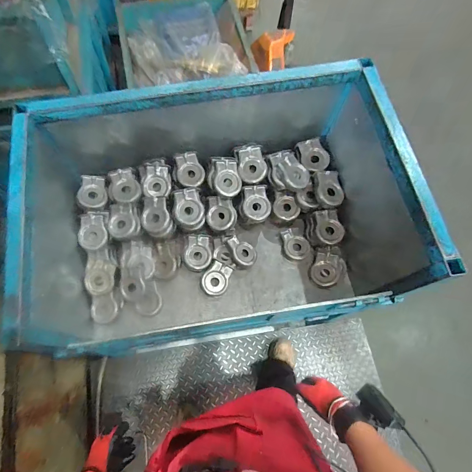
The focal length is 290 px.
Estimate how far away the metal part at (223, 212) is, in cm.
101.7
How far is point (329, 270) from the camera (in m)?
1.01
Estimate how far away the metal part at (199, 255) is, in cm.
102.1
